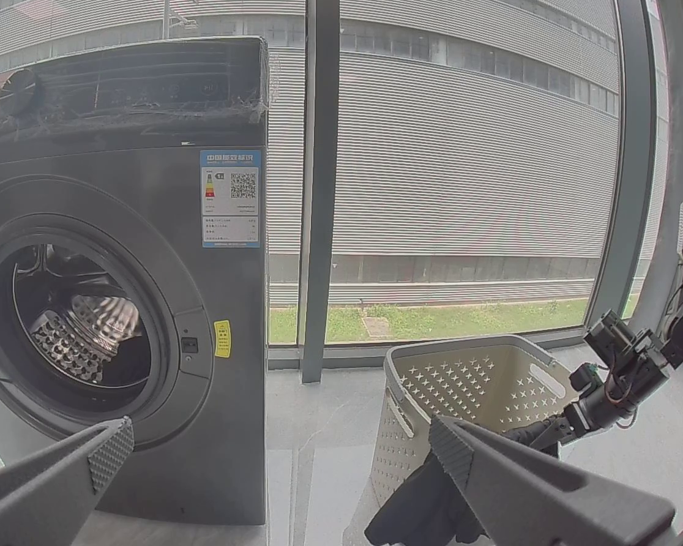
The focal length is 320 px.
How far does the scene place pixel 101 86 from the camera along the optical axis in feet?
0.812

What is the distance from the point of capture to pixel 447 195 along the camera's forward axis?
1086mm

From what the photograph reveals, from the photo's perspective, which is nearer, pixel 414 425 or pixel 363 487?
pixel 414 425

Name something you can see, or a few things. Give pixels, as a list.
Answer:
- drum [80,331]

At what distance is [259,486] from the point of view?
491mm

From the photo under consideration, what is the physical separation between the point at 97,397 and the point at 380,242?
917 millimetres

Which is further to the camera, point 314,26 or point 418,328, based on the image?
point 418,328

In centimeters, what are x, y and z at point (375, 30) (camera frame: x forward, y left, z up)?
(84.2, -13.7, 74.3)

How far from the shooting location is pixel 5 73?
0.207m

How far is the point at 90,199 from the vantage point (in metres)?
0.290

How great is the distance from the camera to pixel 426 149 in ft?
3.325

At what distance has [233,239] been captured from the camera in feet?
1.125

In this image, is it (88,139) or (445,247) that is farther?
(445,247)

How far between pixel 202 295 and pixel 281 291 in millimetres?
701

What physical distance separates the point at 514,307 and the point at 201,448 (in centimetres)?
133.1

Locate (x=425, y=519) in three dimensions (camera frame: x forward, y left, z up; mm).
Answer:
(455, -156, -405)

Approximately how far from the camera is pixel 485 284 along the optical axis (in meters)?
1.257

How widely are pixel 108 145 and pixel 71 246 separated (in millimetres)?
138
